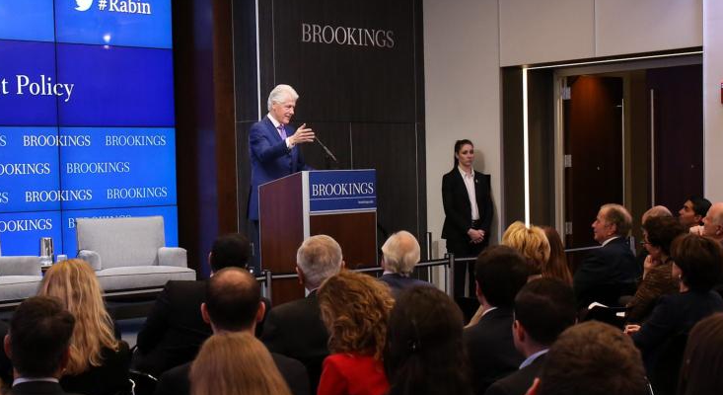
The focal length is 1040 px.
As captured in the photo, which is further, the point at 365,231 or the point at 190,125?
the point at 190,125

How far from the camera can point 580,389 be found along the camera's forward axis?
1.63m

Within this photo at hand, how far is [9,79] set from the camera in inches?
338

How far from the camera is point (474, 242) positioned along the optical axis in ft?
32.4

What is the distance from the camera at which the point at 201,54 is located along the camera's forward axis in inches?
374

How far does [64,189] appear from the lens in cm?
893

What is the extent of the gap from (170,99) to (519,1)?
3.45 m

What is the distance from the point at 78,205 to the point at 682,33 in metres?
5.40

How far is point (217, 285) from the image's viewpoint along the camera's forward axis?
323 centimetres

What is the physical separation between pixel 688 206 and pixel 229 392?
610 cm

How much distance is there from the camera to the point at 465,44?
10.5 meters

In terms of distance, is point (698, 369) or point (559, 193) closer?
point (698, 369)

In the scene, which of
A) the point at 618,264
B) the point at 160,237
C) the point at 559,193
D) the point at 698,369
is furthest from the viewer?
the point at 559,193

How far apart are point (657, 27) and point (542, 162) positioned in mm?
1877

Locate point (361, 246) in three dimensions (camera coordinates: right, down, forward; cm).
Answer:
(-1, 34, 725)

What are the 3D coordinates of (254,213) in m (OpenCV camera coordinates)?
(-0.80, 0.12, 7.69)

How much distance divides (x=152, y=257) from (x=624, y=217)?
13.8 ft

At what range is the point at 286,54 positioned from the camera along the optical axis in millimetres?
9545

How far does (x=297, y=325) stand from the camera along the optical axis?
375 cm

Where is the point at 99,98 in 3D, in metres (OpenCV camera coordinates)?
(-2.35, -0.89, 9.13)

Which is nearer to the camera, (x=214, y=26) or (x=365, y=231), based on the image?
(x=365, y=231)

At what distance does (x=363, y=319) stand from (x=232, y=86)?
670 centimetres

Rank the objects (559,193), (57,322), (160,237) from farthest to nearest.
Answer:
(559,193) > (160,237) > (57,322)
